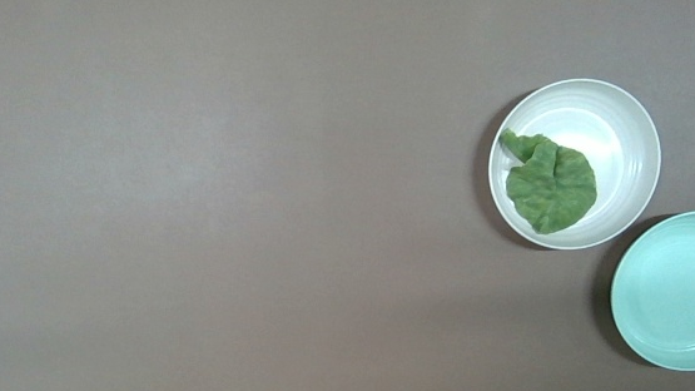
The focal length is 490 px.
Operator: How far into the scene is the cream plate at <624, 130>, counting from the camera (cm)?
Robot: About 57.0 cm
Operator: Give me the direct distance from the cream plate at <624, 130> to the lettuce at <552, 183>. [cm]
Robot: About 10.3 cm
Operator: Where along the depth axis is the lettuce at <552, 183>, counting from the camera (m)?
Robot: About 0.577 m
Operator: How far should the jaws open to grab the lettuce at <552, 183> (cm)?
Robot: About 10.3 cm
